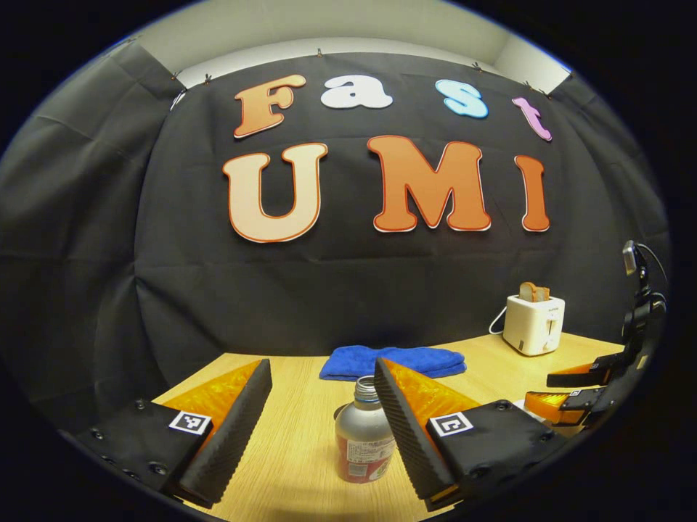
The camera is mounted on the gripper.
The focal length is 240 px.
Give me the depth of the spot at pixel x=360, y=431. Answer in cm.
about 14.8 cm
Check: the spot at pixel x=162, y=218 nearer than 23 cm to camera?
no
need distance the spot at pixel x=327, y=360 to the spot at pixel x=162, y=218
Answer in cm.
about 61.6 cm
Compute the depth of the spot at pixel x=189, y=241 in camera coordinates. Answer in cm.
about 50.1 cm
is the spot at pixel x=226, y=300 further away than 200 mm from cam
yes
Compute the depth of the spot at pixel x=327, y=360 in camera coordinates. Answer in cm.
about 48.9 cm
